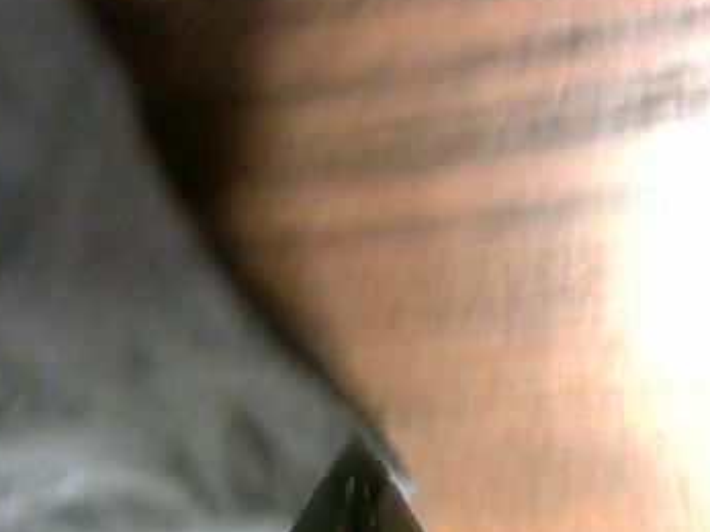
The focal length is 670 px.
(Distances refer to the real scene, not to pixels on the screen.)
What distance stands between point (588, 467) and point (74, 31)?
9.6 cm

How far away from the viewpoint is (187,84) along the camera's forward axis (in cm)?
7.5

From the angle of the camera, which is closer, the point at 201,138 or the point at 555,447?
the point at 201,138

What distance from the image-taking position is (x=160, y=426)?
0.107m

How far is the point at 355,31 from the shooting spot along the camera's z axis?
69 millimetres

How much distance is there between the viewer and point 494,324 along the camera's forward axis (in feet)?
0.296

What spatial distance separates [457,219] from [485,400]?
0.105ft

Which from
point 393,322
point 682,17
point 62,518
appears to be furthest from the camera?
point 62,518

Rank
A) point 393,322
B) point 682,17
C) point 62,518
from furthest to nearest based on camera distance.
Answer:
point 62,518, point 393,322, point 682,17

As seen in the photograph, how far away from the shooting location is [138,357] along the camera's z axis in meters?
0.100

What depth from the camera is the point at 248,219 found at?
8.4cm

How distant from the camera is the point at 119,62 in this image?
0.244 ft

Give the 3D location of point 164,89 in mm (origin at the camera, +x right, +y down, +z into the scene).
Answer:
(-22, -20, 75)

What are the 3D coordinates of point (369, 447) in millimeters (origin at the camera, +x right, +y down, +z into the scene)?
(2, 29, 108)

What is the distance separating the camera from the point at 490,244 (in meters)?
0.083

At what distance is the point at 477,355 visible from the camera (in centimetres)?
9.4

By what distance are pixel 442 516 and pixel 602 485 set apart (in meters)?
0.028

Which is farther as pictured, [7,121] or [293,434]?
[293,434]

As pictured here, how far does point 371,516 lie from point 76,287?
0.168 ft

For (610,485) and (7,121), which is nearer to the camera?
(7,121)

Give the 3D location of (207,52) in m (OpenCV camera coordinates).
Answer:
(-0.016, -0.023, 0.072)

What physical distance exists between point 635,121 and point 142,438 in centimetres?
8.8

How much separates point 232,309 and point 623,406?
5.9 centimetres
